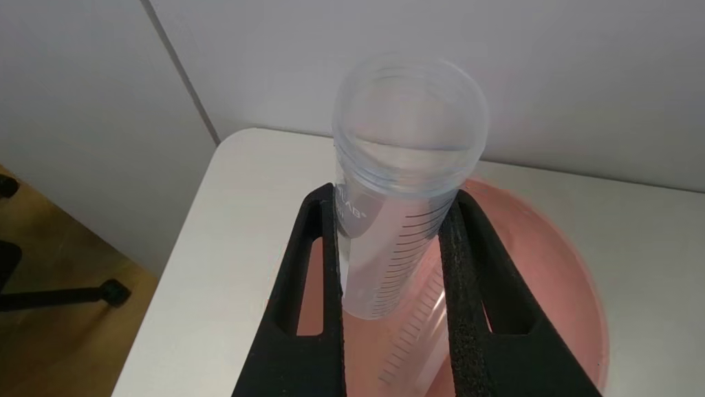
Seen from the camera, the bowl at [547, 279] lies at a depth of 8.8 in.
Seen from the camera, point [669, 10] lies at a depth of 8.0 in.
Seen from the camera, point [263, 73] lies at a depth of 11.7 in.
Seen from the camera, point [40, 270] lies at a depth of 44.4 in.
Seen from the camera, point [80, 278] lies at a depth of 43.5 in.
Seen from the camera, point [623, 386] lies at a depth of 9.9 in.
